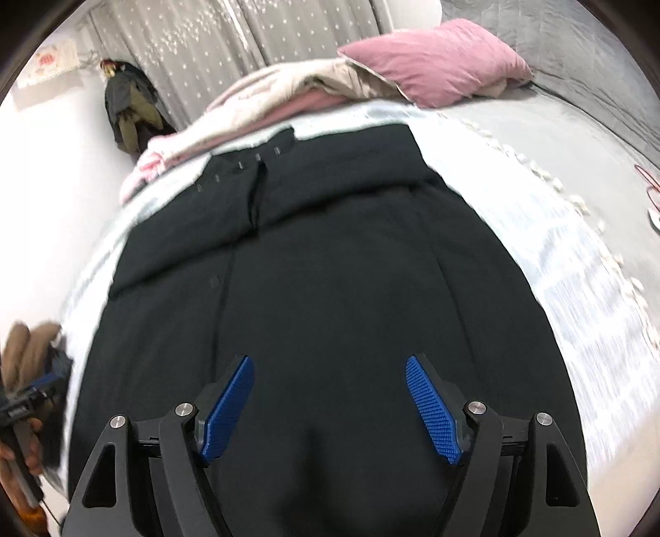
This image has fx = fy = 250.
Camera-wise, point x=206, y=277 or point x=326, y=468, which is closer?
point x=326, y=468

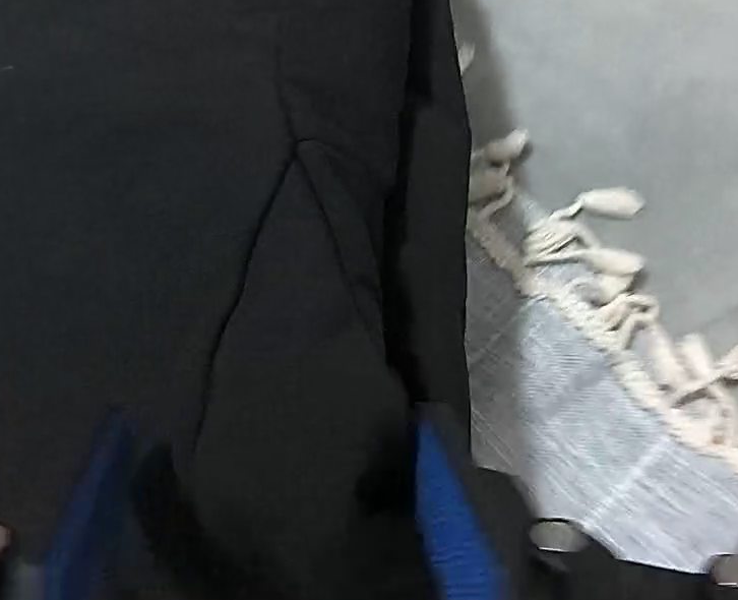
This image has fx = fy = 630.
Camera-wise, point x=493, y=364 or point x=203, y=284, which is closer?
point x=203, y=284

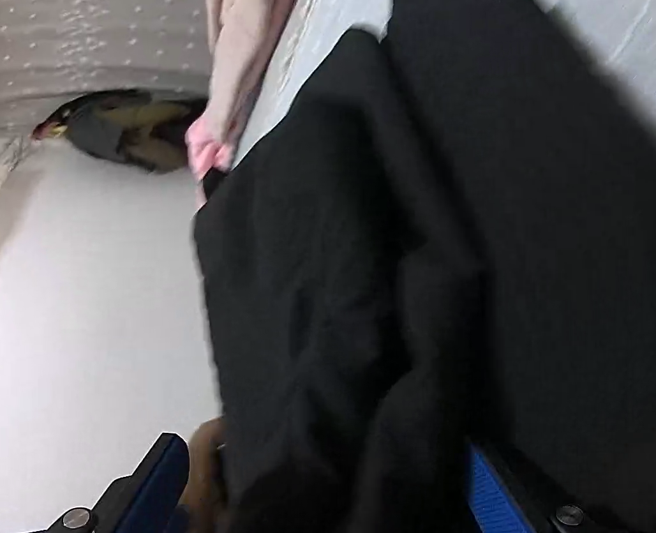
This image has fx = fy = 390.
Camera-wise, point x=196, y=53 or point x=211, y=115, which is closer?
point x=211, y=115

